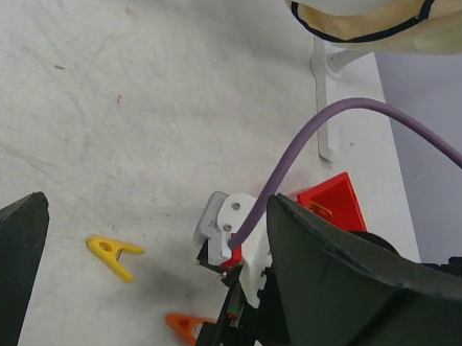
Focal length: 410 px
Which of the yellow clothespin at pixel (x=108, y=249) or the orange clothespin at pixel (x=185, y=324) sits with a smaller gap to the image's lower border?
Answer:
the orange clothespin
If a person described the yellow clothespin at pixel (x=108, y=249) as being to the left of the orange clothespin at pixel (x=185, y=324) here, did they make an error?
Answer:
no
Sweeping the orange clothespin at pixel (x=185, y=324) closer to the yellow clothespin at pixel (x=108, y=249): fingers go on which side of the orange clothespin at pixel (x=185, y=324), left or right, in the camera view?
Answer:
right
